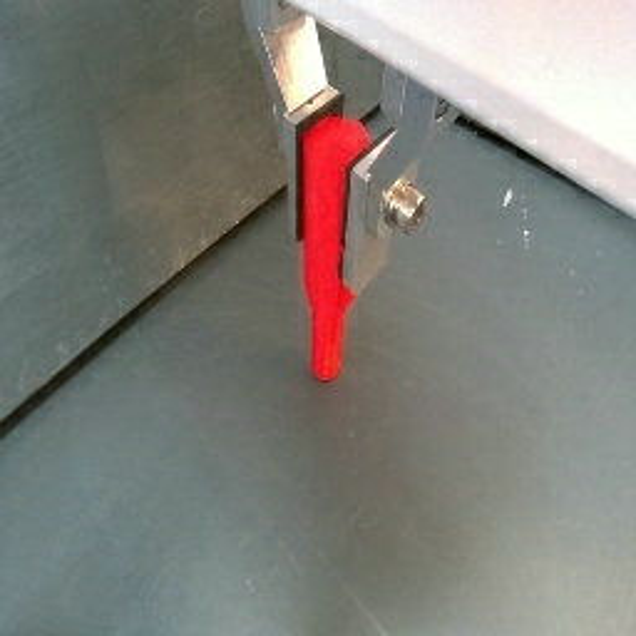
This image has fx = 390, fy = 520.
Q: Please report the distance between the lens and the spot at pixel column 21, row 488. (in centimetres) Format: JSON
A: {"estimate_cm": 17.4}
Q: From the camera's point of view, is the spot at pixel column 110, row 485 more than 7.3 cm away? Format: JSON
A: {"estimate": true}
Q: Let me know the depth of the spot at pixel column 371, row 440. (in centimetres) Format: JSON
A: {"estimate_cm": 18.3}
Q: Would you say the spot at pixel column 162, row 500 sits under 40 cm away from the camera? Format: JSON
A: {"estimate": true}
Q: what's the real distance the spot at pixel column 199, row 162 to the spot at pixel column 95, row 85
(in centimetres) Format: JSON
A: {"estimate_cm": 6.0}
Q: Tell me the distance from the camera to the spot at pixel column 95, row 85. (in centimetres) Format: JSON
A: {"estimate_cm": 20.4}
